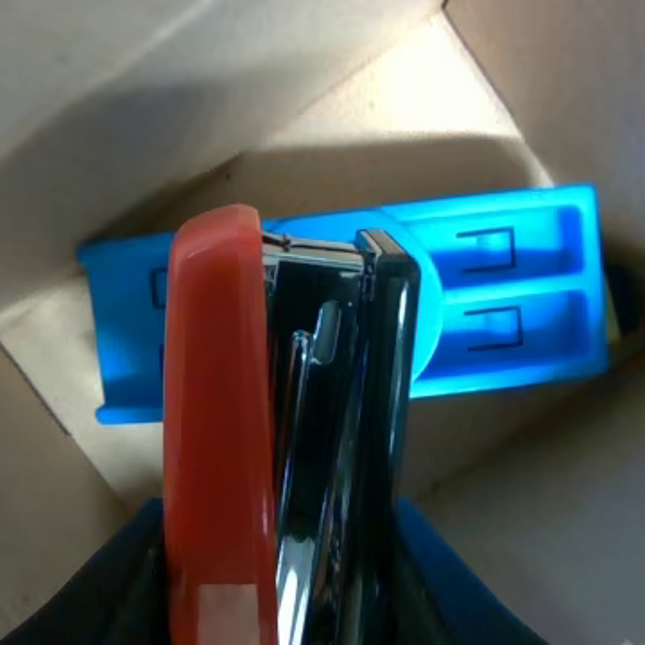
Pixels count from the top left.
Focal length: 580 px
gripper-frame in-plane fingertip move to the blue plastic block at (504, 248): 2.4 in to the right, 0.9 in up
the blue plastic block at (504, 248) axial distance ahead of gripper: 3.0 in
